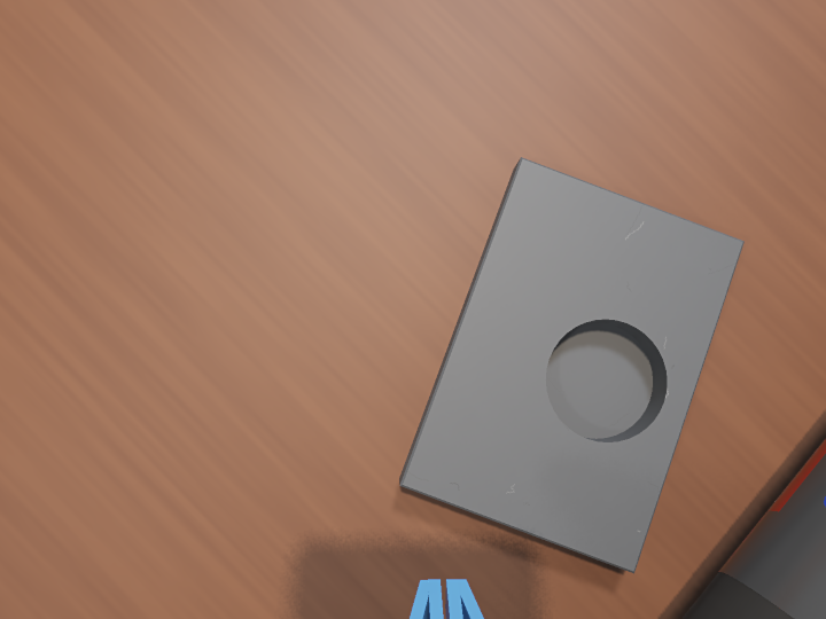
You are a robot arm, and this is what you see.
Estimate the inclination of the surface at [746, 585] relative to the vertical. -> Roughly 6 deg
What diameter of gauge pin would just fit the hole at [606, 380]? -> Roughly 0.028 meters
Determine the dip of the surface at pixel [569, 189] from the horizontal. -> Roughly 0 deg
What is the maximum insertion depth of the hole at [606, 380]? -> Roughly 0.009 meters
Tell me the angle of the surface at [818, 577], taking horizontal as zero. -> Roughly 64 deg
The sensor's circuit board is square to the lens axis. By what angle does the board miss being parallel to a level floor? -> Roughly 5 deg
